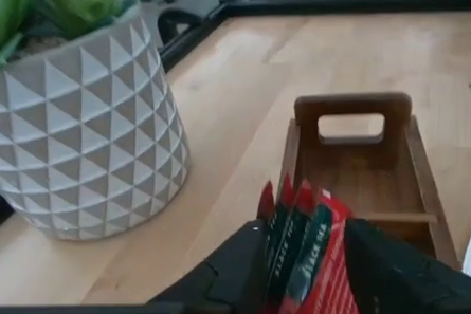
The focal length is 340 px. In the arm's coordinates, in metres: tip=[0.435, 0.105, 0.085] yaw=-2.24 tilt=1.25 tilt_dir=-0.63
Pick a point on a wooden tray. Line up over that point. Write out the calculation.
Wooden tray: pixel (370, 168)
Where the gripper would land: (304, 258)
Error right in the image ~ 0.051 m
Error up in the image ~ 0.111 m
Image right, in the arm's axes = (cos(yaw), sin(yaw)) = (cos(-2.24), sin(-2.24)) = (-0.620, -0.784)
Image up, in the arm's axes = (-sin(yaw), cos(yaw)) = (0.784, -0.620)
Move = error right * image right + error up * image up = 0.051 * (-0.620, -0.784) + 0.111 * (0.784, -0.620) = (0.055, -0.109) m
Target = tip + move = (0.435, 0.105) + (0.055, -0.109) = (0.490, -0.004) m
Distance to move = sqrt(0.055**2 + (-0.109)**2) = 0.122 m
Lined up already (within 0.02 m)? 0.122 >= 0.02, so no
